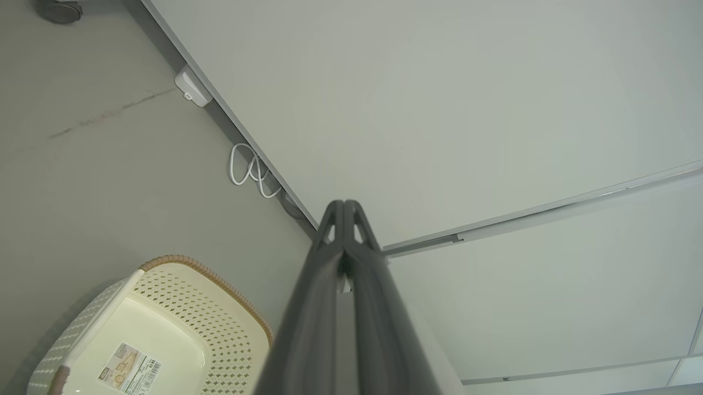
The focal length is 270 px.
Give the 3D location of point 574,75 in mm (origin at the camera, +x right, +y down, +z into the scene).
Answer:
(490, -250, 569)

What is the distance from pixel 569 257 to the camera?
86.9cm

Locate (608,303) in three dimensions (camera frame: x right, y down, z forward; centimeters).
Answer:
(97.3, 43.4, 97.1)

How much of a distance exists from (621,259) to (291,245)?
3.553 ft

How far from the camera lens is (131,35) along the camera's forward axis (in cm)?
58.4

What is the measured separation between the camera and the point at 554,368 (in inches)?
50.45

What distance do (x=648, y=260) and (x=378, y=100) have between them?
1.030m

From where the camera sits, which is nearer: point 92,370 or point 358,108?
point 92,370

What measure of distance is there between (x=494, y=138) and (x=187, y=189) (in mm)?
748

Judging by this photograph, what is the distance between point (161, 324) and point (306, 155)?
1.633 feet

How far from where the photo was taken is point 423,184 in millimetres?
780

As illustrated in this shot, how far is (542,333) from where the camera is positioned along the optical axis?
1131 millimetres

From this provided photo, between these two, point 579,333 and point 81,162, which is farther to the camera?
point 579,333

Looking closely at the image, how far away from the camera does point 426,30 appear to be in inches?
21.83

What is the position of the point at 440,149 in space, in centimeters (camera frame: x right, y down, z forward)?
(23.4, -10.6, 70.9)

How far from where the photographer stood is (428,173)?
755 mm

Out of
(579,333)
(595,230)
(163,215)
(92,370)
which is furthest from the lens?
(579,333)

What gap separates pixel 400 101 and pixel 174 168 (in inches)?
21.33

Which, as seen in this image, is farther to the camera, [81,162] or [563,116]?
[563,116]

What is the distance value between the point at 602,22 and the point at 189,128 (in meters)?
0.935

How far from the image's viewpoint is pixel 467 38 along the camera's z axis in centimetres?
55.4

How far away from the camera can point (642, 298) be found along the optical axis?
3.046 feet

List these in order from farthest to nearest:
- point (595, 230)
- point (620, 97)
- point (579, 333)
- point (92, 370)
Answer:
point (579, 333) > point (595, 230) > point (620, 97) > point (92, 370)
